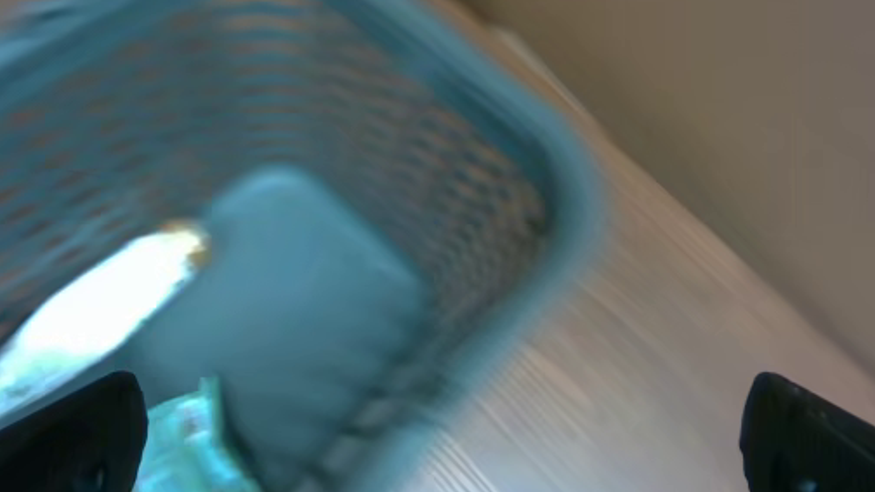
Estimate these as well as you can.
Which edge of the pale green plastic packet near (197,482), left or right as the camera sees it, should a person grab to hold it at the end farthest from the gripper?
Left.
Which side of the pale green plastic packet near (197,482) do I put my fingers on to slide it farther from the gripper, left or right, in the camera view?
Right.
